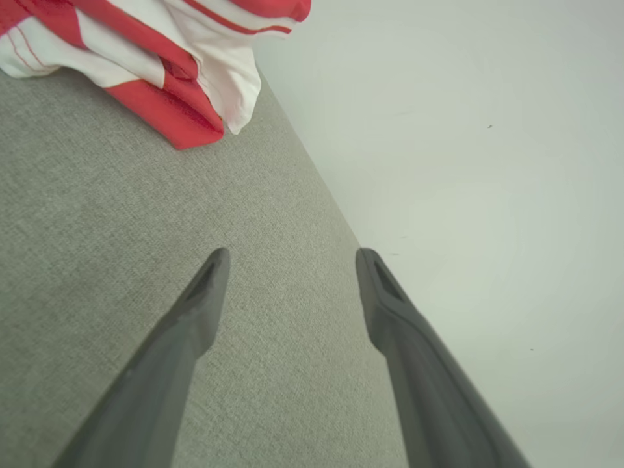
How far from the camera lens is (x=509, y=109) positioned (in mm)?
501

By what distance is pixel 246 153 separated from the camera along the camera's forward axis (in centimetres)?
24.7

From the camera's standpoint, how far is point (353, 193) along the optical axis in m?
0.615

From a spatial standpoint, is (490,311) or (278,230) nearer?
(278,230)

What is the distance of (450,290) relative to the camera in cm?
70.5

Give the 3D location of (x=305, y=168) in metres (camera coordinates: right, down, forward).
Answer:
(-0.007, -0.072, 0.352)

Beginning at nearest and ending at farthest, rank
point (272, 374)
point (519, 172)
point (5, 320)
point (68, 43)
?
point (5, 320)
point (68, 43)
point (272, 374)
point (519, 172)

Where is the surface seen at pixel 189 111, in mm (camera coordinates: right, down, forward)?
(-71, -71, 178)

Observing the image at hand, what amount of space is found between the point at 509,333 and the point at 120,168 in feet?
2.768

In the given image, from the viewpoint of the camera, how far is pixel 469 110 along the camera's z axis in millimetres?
509

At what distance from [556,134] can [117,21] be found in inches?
23.99

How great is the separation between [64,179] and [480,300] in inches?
30.02

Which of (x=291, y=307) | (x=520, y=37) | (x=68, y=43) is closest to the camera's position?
(x=68, y=43)

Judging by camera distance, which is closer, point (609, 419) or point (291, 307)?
point (291, 307)

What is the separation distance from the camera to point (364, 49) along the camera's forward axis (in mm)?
481

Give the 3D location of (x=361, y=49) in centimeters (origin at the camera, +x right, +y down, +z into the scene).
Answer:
(7.5, -28.0, 48.1)

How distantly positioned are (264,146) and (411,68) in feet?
1.094

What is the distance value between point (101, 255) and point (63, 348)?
38mm

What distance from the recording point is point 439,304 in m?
0.730

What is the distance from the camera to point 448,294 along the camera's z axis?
0.712 meters

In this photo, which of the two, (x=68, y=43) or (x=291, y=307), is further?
(x=291, y=307)

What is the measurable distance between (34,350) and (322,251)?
231 millimetres

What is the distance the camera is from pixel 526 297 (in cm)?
68.8
